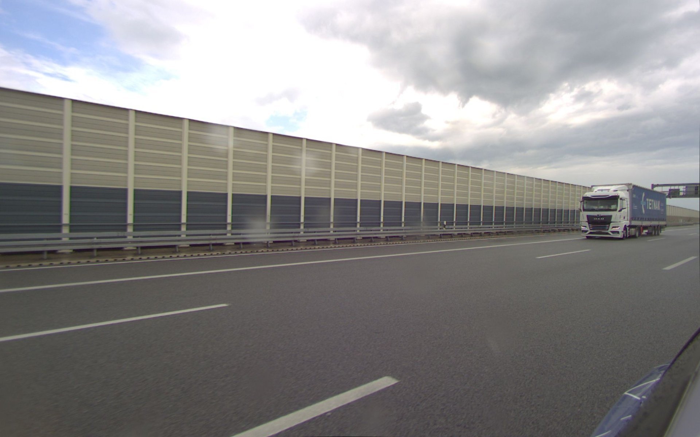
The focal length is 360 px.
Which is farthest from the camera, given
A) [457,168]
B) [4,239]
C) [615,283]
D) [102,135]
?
[457,168]

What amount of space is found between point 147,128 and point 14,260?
6.28 m

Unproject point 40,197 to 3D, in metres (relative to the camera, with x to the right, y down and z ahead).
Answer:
(-10.62, -0.56, 12.61)

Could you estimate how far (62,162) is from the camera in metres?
13.0

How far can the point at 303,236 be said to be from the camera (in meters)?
17.7

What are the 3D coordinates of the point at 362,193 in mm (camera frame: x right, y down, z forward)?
(1036, -1241, 22079)

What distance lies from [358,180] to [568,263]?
12.3 m

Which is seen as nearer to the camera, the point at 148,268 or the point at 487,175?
the point at 148,268

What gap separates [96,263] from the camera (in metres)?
11.3

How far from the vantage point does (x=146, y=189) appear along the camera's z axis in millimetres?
14691

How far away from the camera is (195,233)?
14.8 m

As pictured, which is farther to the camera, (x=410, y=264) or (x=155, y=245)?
(x=155, y=245)

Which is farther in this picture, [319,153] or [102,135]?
[319,153]

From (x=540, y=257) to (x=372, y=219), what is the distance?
1073cm

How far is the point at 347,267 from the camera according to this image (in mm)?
10465

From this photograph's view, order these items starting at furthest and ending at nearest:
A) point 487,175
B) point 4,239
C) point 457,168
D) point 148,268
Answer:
point 487,175
point 457,168
point 4,239
point 148,268

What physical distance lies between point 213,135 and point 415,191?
1418 centimetres

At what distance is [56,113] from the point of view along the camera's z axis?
12844mm

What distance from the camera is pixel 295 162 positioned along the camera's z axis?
62.5ft

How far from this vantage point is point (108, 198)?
547 inches

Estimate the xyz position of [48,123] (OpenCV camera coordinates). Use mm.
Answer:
(-10424, -3055, 12723)

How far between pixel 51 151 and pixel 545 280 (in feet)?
52.8

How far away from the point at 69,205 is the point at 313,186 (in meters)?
10.7
